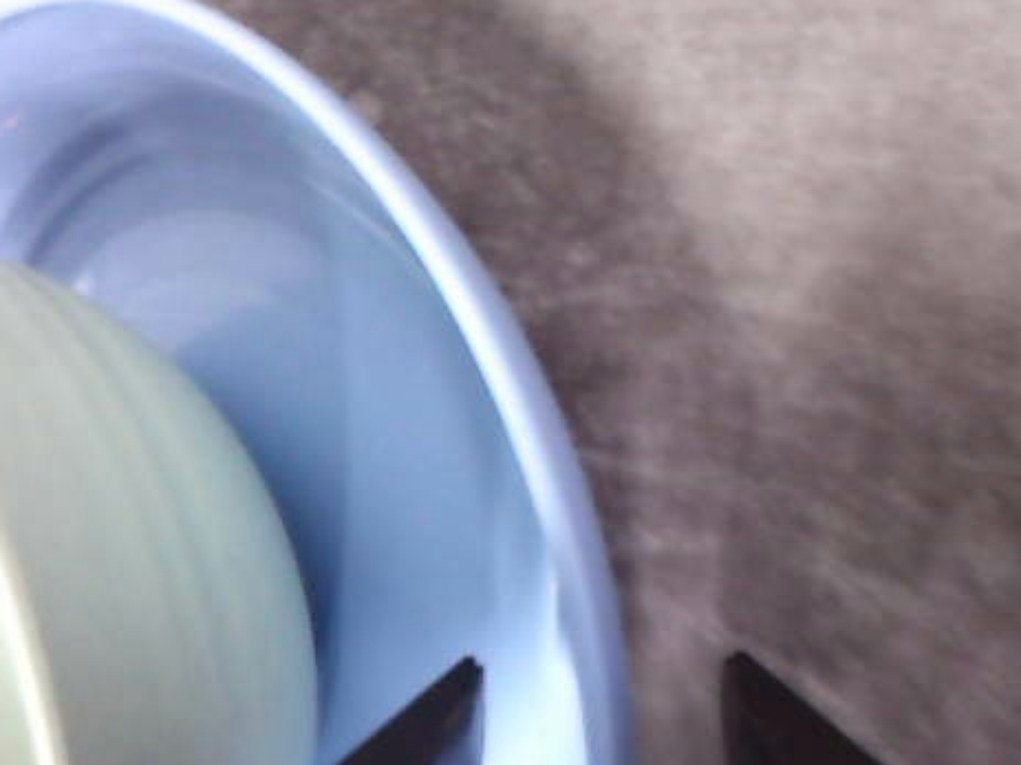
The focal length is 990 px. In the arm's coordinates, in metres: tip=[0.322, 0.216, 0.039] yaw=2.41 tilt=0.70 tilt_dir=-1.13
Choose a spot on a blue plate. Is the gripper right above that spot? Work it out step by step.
Blue plate: pixel (455, 433)
Where the gripper would land: (639, 675)
Gap right in the image ≈ -0.023 m
Gap up in the image ≈ 0.030 m
Image right, in the arm's axes = (cos(yaw), sin(yaw)) = (cos(2.41), sin(2.41)) = (-0.744, 0.668)
Image up, in the arm's axes = (-sin(yaw), cos(yaw)) = (-0.668, -0.744)
Move = gap right × image right + gap up × image up = -0.023 × (-0.744, 0.668) + 0.030 × (-0.668, -0.744) = (-0.003, -0.038) m
Target = tip + move = (0.322, 0.216) + (-0.003, -0.038) = (0.319, 0.178) m
Length of the move = √((-0.003)² + (-0.038)²) = 0.038 m
Lined up (within 0.02 m)? 0.038 ≥ 0.02, so no
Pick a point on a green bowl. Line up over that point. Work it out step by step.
Green bowl: pixel (54, 653)
Where the gripper would land: (639, 675)
Gap right in the image ≈ -0.027 m
Gap up in the image ≈ 0.012 m
Image right, in the arm's axes = (cos(yaw), sin(yaw)) = (cos(2.41), sin(2.41)) = (-0.744, 0.668)
Image up, in the arm's axes = (-sin(yaw), cos(yaw)) = (-0.668, -0.744)
Move = gap right × image right + gap up × image up = -0.027 × (-0.744, 0.668) + 0.012 × (-0.668, -0.744) = (0.012, -0.027) m
Target = tip + move = (0.322, 0.216) + (0.012, -0.027) = (0.334, 0.189) m
Length of the move = √(0.012² + (-0.027)²) = 0.030 m
Lined up before moving (within 0.02 m)? 0.030 ≥ 0.02, so no
